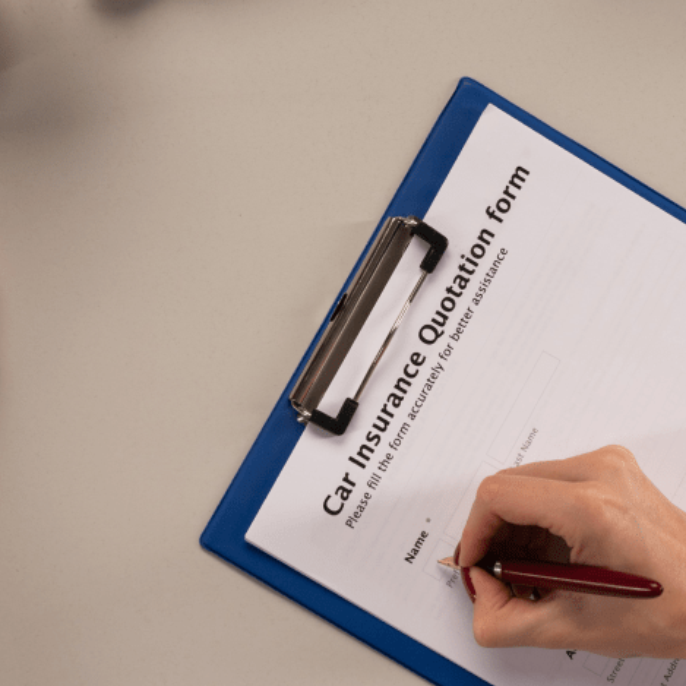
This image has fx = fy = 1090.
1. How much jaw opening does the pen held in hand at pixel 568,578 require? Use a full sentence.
Edge to edge, the pen held in hand at pixel 568,578 spans 1.0 centimetres.
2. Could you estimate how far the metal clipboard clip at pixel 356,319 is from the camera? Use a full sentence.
The metal clipboard clip at pixel 356,319 has a depth from the camera of 49.1 centimetres.
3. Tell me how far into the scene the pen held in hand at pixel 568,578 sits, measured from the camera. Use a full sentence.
In camera coordinates, the pen held in hand at pixel 568,578 has a depth of 42.7 centimetres.
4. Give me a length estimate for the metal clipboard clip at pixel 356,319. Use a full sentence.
The length of the metal clipboard clip at pixel 356,319 is about 10.4 centimetres.
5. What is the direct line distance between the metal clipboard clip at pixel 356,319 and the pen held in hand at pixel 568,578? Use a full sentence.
The distance separating the metal clipboard clip at pixel 356,319 and the pen held in hand at pixel 568,578 is roughly 14.7 centimetres.
